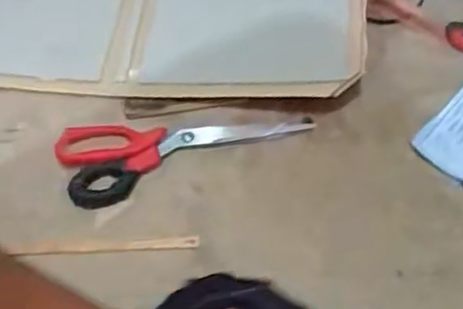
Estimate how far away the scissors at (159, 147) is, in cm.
57.8
